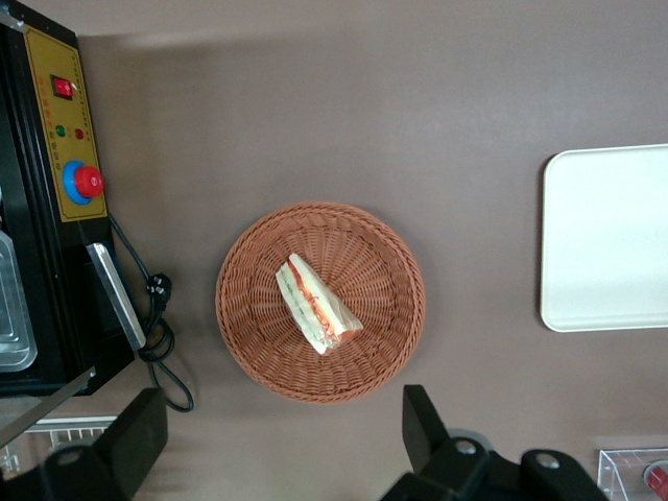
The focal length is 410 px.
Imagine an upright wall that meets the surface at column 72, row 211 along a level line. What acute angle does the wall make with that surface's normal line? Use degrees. 89 degrees
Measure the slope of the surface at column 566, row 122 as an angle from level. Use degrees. 0 degrees
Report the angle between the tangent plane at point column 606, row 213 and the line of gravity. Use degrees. 90 degrees
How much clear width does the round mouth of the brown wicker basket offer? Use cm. 27.5 cm
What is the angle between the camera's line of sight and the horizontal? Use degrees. 80 degrees
